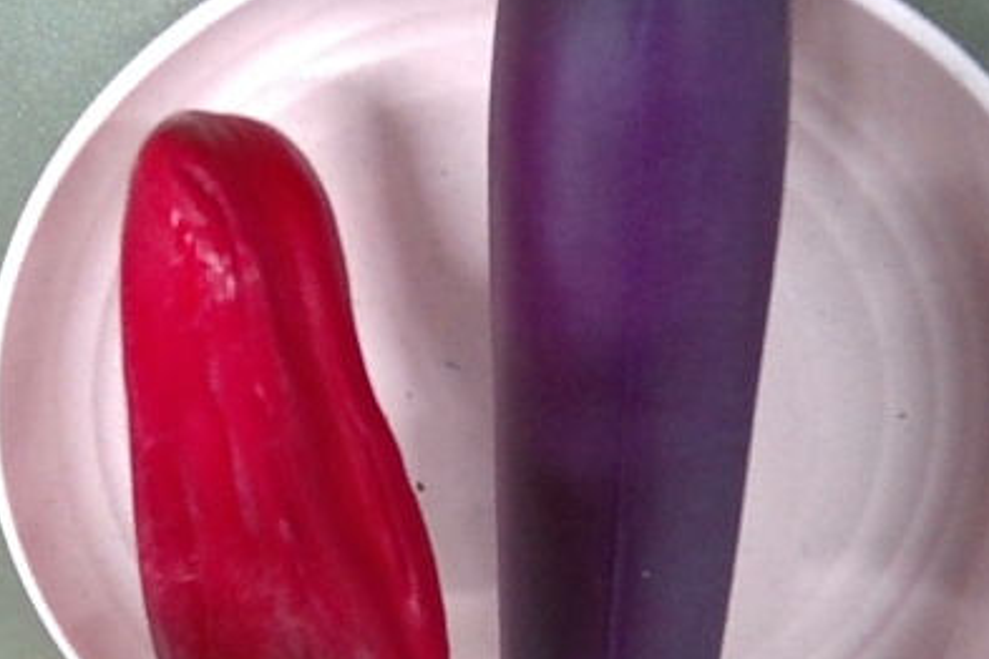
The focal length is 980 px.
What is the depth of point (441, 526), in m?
0.21
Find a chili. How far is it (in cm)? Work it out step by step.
Location: (278, 625)
Edges: (144, 591), (429, 542)
Size in pixels = sqrt((429 - 144)^2 + (591 - 542)^2) = 289 px
Actual size ≈ 3.6 cm
Depth = focal length * actual size / size in pixels = 980 * 3.6 / 289 = 12.2 cm
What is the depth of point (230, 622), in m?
0.11
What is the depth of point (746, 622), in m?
0.21
